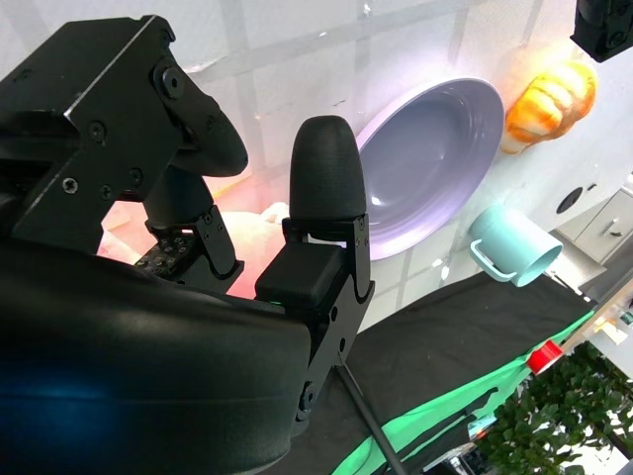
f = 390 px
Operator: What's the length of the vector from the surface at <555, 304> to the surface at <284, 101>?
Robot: 102.0 centimetres
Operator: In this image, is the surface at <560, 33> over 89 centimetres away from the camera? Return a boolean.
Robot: false
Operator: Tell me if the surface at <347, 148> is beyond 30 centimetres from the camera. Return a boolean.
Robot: false
